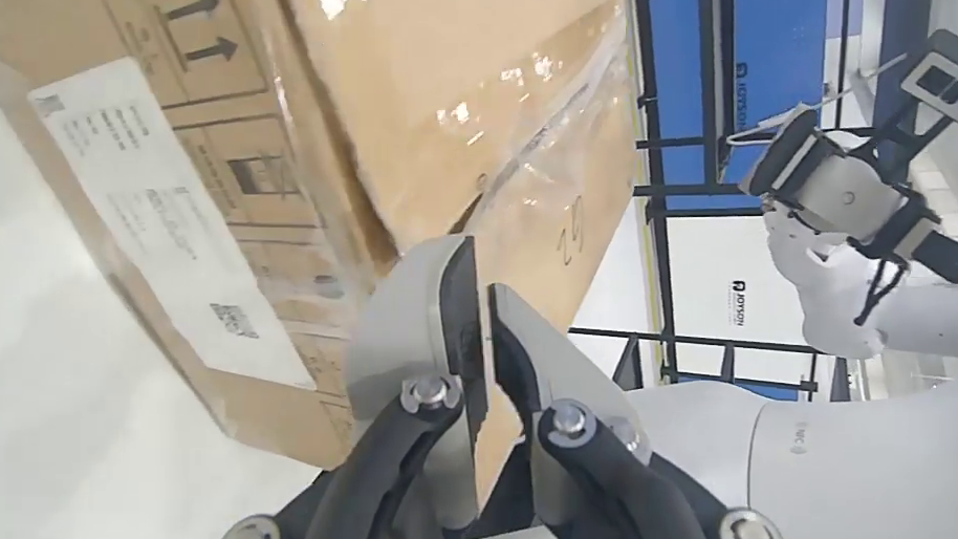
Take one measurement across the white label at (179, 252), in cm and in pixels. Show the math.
Real size ≈ 12.6 cm
Edges: (79, 74), (248, 375)
Apparent size = √((248 − 79)² + (375 − 74)²) = 345 px
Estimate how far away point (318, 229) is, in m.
0.139
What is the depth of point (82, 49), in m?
0.135
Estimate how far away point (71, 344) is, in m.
0.211
